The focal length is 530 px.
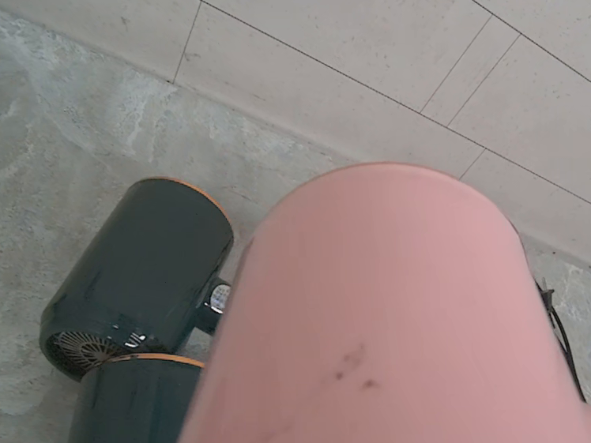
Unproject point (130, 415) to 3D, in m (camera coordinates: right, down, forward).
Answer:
(-0.075, 0.088, 0.269)

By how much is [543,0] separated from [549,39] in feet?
0.141

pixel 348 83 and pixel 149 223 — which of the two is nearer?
pixel 149 223

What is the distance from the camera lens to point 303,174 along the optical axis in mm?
510

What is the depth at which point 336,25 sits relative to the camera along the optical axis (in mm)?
498

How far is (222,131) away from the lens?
49.8 centimetres

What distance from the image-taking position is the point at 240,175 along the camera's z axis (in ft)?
1.566

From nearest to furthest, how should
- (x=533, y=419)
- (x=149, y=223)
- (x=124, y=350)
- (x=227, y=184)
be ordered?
(x=533, y=419), (x=124, y=350), (x=149, y=223), (x=227, y=184)

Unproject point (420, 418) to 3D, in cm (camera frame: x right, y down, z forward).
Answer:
(1.8, 2.7, 7.4)

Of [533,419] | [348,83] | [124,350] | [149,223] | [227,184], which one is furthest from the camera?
[348,83]

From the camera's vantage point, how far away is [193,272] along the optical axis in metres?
0.324

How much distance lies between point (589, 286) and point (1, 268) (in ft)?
2.035

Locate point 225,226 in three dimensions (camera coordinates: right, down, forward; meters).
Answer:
(-0.041, 0.004, 0.349)

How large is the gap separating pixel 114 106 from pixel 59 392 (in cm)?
22.1

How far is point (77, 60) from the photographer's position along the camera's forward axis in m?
0.472

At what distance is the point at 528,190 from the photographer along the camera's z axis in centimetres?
63.4

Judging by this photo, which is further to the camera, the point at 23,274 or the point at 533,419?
the point at 23,274

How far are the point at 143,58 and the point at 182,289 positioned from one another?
10.83 inches

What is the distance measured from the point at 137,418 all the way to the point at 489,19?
1.414 ft

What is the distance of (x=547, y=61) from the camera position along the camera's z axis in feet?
1.680

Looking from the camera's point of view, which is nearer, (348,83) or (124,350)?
(124,350)

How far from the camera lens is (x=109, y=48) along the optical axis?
0.515 metres

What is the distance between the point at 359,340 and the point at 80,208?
34.5 cm
